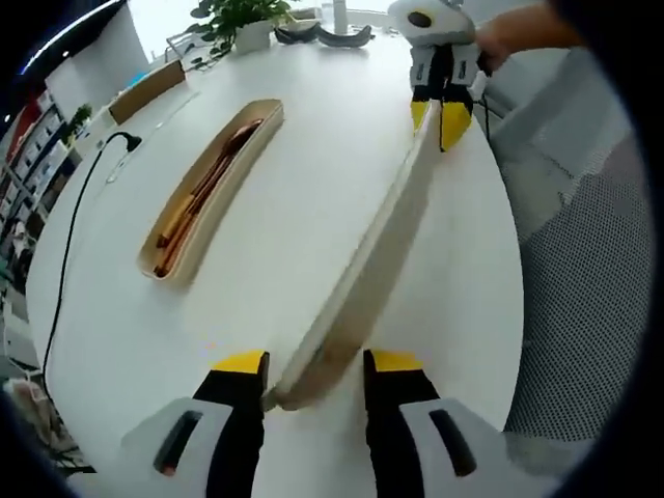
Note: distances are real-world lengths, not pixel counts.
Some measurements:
### Can you measure point <251, 386> to point <253, 114>? Tell me briefly.
Looks like 27.8 cm.

### Can you measure point <360, 435> to point <466, 348>? Tell me briefly.
Looks like 9.0 cm.

### Can you measure point <260, 304> to point <475, 230>? Tell me briefly.
Looks like 18.1 cm.

### Tell me how far into the scene point <475, 230> sits, measured from the camera. Answer in a sentence.
I'd estimate 15.5 cm.

### Depth reading at point <323, 163>? Tell me briefly.
Roughly 19.3 cm.

### So how far away from us is point <466, 348> in this picture? Tell me briefly.
11.6 cm, roughly.

### Looking at this photo, what's the depth of point <253, 114>? Answer in a sentence.
That's 22.5 cm.

### Point <360, 435> — depth? Tell me briefly.
About 9.8 cm.

